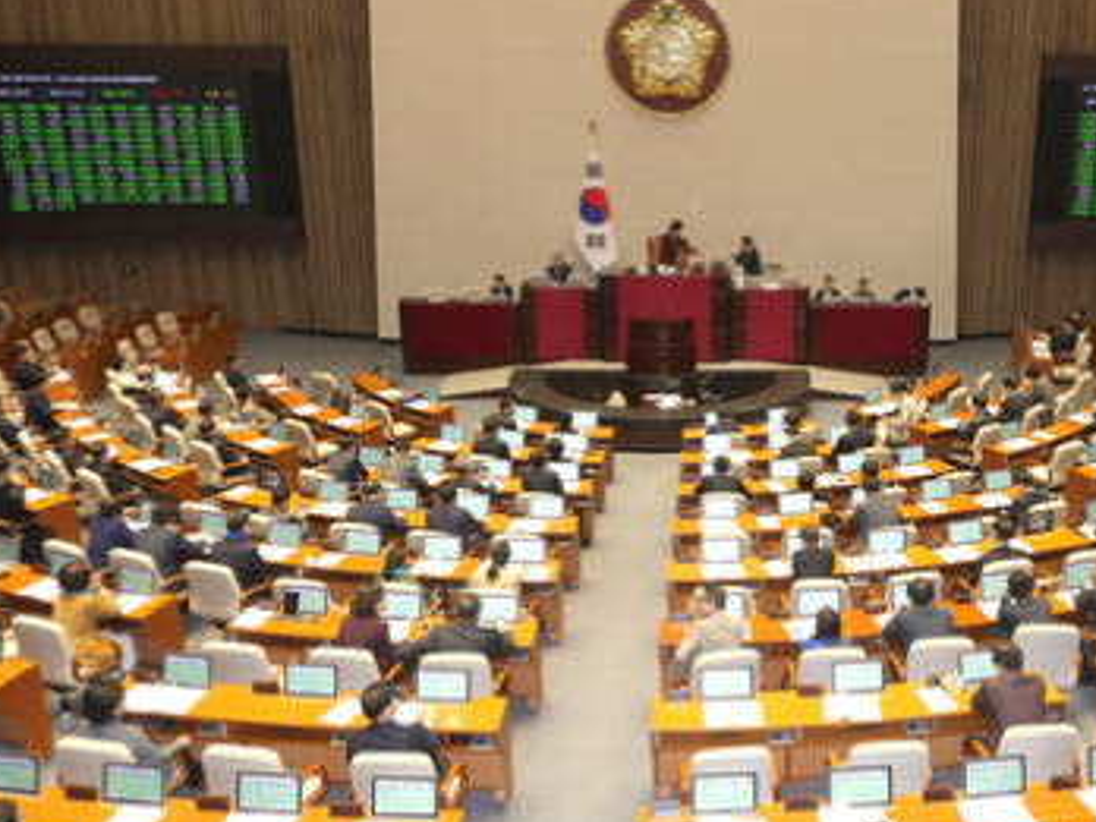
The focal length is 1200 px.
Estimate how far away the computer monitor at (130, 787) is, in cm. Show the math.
Edge pixels: (102, 781), (166, 786)
Physical size: about 38.4 cm
Apparent size = sqrt((166 - 102)^2 + (786 - 781)^2) = 64 px
Depth = focal length * physical size / apparent size = 1200 * 38.4 / 64 = 720.0 cm
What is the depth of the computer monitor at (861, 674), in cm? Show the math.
Edge pixels: (831, 677), (884, 675)
Physical size: about 37.7 cm
Apparent size = sqrt((884 - 831)^2 + (677 - 675)^2) = 53 px
Depth = focal length * physical size / apparent size = 1200 * 37.7 / 53 = 853.6 cm
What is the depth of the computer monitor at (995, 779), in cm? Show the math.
Edge pixels: (962, 777), (1027, 774)
Physical size: about 38.9 cm
Apparent size = sqrt((1027 - 962)^2 + (777 - 774)^2) = 65 px
Depth = focal length * physical size / apparent size = 1200 * 38.9 / 65 = 718.2 cm
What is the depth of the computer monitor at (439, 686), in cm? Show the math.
Edge pixels: (414, 685), (470, 686)
Physical size: about 39.7 cm
Apparent size = sqrt((470 - 414)^2 + (686 - 685)^2) = 56 px
Depth = focal length * physical size / apparent size = 1200 * 39.7 / 56 = 850.7 cm
